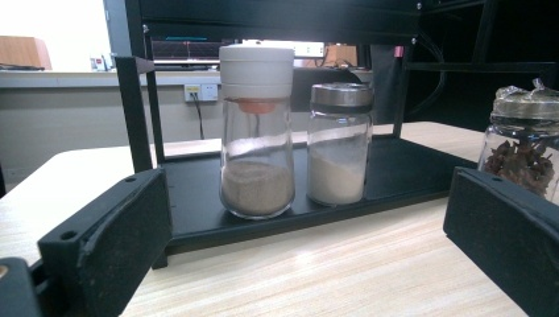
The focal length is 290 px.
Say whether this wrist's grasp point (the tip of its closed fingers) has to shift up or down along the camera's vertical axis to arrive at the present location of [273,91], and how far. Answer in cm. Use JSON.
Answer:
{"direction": "up", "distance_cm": 6.6}

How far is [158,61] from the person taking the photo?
1.932 metres

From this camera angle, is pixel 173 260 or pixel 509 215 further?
pixel 173 260

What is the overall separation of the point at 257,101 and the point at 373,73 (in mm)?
1775

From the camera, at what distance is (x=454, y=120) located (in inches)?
63.43

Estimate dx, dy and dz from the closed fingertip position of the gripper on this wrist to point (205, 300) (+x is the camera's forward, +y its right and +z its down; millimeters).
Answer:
(93, -64, 94)

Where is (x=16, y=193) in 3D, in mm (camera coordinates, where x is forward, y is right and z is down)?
(393, -364, 47)

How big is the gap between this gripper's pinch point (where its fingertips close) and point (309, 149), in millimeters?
219

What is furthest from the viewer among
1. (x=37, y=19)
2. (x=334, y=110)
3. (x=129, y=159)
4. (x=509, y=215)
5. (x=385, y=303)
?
(x=37, y=19)

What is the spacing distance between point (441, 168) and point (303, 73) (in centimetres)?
91.0

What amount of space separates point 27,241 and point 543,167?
52.6cm

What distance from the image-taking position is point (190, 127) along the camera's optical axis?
5.943 feet

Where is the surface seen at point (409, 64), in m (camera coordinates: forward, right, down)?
(0.575, 0.262, -0.193)

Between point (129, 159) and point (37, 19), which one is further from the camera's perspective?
point (37, 19)

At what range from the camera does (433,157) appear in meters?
0.496

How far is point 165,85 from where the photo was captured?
1.693 metres

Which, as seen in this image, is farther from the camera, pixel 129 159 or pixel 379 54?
pixel 379 54

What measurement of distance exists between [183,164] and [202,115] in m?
1.427

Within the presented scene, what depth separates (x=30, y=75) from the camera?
1440 mm

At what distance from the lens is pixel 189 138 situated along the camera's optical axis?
1.821 metres

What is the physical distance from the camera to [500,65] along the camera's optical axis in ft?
1.349

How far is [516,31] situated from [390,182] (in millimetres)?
1712

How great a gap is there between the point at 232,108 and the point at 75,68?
6.152 ft

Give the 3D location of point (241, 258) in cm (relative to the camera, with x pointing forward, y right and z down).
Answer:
(25.5, -3.4, 8.8)

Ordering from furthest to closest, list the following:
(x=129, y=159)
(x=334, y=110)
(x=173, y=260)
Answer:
1. (x=129, y=159)
2. (x=334, y=110)
3. (x=173, y=260)

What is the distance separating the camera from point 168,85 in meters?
1.700

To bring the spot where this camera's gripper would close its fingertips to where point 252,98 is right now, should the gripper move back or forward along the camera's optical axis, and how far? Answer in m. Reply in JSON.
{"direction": "forward", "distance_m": 0.137}
